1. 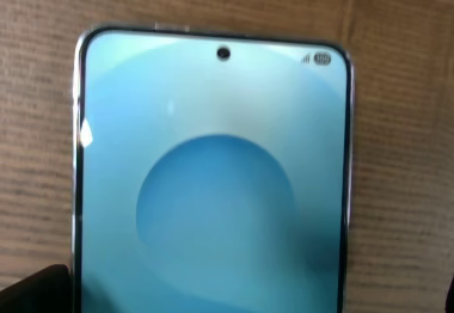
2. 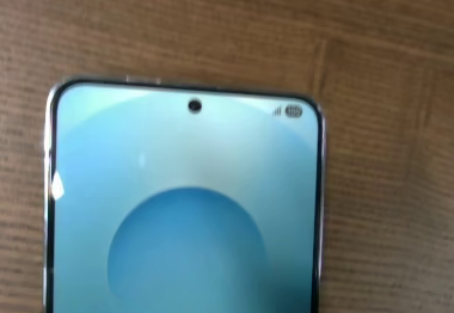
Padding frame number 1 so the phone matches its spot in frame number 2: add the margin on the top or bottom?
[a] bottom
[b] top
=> b
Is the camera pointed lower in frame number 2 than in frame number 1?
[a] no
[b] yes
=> a
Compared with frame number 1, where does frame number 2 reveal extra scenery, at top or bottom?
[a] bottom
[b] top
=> b
